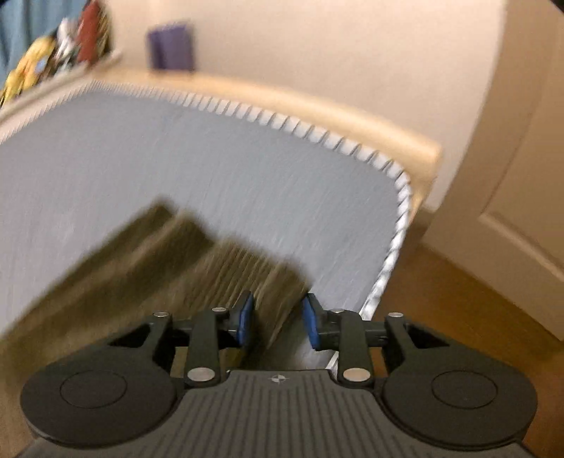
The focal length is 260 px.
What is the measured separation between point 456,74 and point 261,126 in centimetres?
58.7

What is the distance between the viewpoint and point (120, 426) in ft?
0.114

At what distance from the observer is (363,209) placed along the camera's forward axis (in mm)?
287

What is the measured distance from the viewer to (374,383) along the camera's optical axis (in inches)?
2.14

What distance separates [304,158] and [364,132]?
10.4 cm

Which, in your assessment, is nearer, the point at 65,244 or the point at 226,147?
the point at 65,244

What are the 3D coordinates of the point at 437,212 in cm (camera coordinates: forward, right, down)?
(67.2, 45.8, -7.3)

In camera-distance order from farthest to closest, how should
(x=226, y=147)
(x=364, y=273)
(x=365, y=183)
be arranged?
(x=226, y=147) > (x=365, y=183) > (x=364, y=273)

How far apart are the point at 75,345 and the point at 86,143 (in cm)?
49.3

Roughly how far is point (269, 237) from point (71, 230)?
0.267 meters

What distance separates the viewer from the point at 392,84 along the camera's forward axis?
2.093 ft

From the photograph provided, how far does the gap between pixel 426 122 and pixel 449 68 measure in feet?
0.642

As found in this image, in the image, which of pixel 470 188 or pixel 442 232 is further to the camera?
pixel 442 232

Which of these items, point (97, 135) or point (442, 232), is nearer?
point (97, 135)

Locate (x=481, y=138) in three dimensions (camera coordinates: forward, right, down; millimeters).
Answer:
(469, 488, -240)

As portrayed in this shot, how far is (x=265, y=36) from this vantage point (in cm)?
73.4

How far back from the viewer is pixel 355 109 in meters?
0.759

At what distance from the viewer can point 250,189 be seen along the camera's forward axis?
31.1 cm

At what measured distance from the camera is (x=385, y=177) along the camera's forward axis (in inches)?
13.16

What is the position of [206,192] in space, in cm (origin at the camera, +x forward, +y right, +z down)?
(30.8, -8.9, -5.4)

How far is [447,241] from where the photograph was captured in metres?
0.694

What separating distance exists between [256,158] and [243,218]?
12.3 centimetres

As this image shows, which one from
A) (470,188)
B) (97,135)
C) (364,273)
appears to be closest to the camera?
(364,273)
